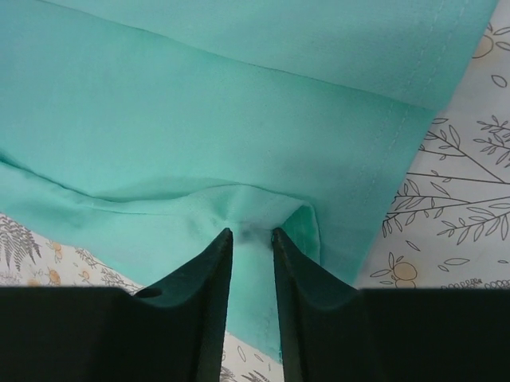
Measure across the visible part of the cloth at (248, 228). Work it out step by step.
Real size ≈ 17.8 cm
Opposite edges: (248, 44), (248, 342)
Size in pixels = 342 - 44 = 298 px
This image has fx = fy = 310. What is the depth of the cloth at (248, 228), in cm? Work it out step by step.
Distance from the camera = focal length * real size / size in pixels = 310 * 17.8 / 298 = 18.5 cm
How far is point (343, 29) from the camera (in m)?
0.128
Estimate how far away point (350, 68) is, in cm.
13.0
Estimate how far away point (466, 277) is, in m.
0.136
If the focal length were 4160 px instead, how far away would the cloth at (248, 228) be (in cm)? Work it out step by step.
Distance from the camera = focal length * real size / size in pixels = 4160 * 17.8 / 298 = 248.5 cm
